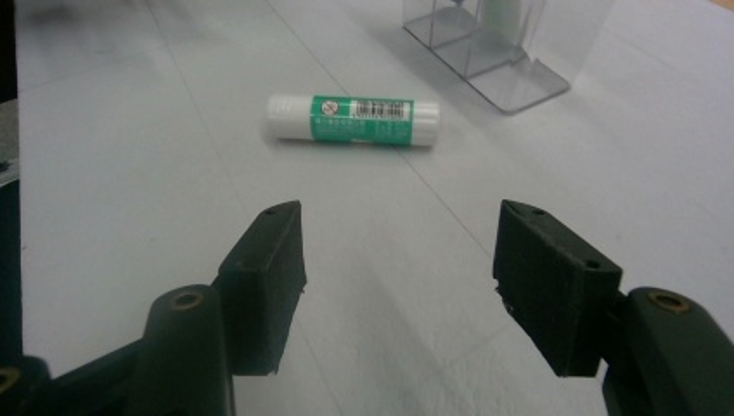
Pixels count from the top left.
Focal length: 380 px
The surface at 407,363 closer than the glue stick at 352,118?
Yes
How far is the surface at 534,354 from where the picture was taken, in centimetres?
15.4 centimetres.
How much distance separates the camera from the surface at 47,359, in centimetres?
Around 16.0 centimetres.
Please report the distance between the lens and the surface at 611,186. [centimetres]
20.1 centimetres, roughly.
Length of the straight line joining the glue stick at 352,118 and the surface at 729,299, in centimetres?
The distance is about 19.4 centimetres.
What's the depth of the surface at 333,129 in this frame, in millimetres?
Close to 210 millimetres.
